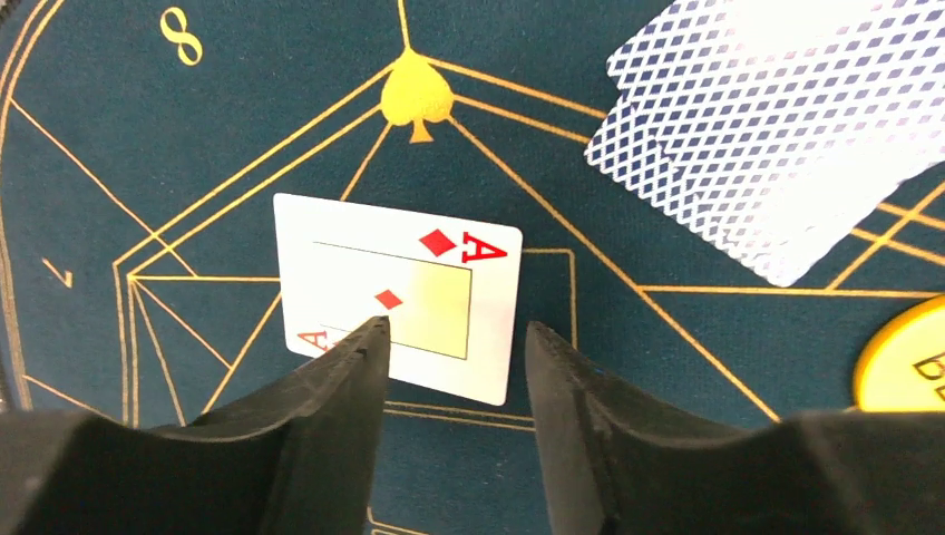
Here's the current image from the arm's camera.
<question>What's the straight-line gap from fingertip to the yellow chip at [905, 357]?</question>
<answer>~113 millimeters</answer>
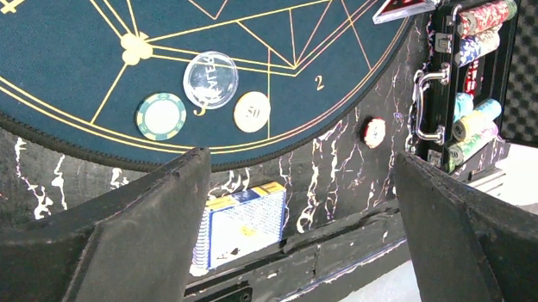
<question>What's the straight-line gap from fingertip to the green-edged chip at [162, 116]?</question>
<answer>~189 millimeters</answer>
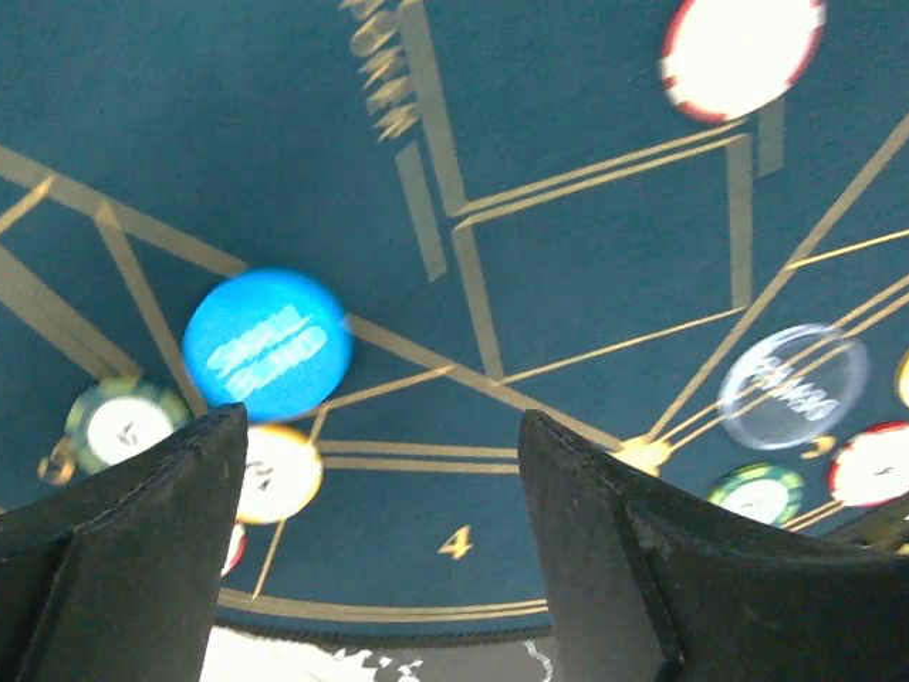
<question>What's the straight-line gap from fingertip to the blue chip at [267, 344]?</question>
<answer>~58 millimeters</answer>
